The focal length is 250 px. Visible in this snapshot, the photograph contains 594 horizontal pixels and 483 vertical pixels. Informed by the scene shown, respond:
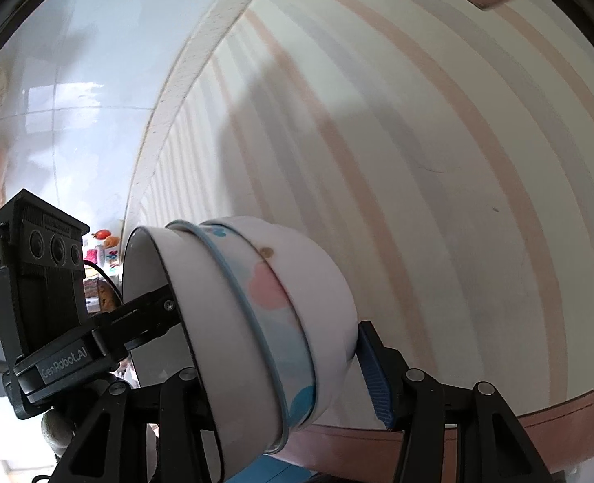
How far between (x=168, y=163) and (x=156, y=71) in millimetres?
153

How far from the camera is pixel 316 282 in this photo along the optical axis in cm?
8.7

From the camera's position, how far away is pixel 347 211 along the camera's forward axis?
144 mm

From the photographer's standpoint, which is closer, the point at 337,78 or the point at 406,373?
the point at 406,373

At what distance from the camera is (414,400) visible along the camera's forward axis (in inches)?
2.36

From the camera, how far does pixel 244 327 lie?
0.206ft

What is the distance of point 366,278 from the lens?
0.453 feet

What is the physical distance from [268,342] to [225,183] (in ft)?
0.652

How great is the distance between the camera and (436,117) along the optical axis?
101 mm

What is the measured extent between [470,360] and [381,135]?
5.04 inches

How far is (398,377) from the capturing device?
0.071 m

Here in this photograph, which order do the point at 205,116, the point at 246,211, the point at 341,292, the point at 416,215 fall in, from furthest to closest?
the point at 205,116
the point at 246,211
the point at 416,215
the point at 341,292

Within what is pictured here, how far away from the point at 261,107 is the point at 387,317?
18.5 centimetres

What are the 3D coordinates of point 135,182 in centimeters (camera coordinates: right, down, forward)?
(-32.6, -12.4, 42.7)

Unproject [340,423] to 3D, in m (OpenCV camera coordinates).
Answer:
(0.033, 0.140, 0.156)

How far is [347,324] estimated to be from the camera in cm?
9.1

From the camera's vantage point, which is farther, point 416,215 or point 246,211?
point 246,211

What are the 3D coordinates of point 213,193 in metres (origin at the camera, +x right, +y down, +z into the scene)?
(-0.087, -0.050, 0.251)

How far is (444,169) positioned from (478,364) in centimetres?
9.9

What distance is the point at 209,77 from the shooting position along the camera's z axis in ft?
0.834

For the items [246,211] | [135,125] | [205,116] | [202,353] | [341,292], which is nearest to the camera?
[202,353]

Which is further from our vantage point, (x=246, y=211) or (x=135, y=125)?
(x=135, y=125)

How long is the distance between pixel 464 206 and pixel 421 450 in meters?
0.101
